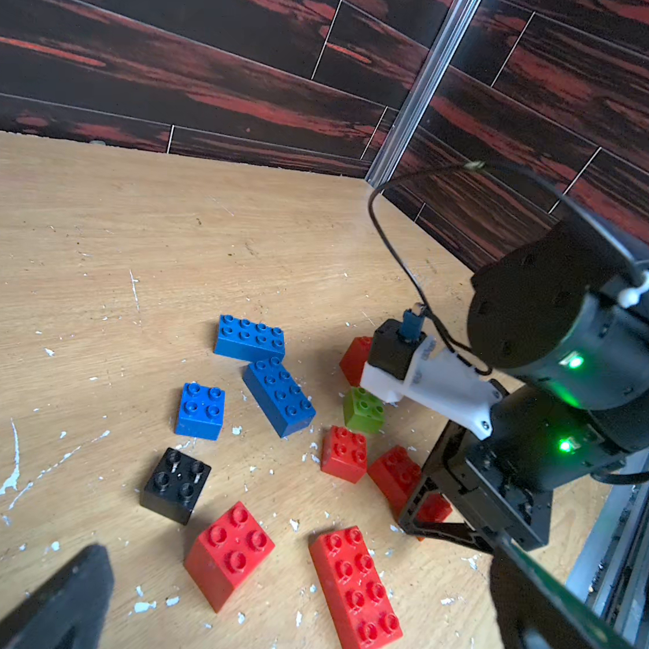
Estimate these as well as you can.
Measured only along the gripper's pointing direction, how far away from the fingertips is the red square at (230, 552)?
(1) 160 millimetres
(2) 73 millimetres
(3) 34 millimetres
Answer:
(2)
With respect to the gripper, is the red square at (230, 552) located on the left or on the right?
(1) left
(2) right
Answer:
(1)
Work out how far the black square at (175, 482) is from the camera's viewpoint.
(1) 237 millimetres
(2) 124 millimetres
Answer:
(1)
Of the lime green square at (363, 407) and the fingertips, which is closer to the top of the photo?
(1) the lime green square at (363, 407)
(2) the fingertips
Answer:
(1)
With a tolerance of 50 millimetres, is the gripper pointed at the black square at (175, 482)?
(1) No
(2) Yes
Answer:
(1)
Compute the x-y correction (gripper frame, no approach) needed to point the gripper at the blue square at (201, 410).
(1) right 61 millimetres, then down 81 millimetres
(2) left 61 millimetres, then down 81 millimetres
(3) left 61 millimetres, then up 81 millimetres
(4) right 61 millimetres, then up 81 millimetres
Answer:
(2)
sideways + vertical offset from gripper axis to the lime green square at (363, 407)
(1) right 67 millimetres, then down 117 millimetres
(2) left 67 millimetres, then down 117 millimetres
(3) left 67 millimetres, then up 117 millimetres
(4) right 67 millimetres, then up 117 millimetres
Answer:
(1)
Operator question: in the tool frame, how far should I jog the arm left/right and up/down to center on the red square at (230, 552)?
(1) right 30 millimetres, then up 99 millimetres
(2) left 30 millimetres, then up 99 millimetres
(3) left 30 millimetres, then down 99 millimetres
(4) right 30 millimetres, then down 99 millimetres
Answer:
(3)
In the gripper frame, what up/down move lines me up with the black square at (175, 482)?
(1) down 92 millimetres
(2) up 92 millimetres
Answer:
(1)
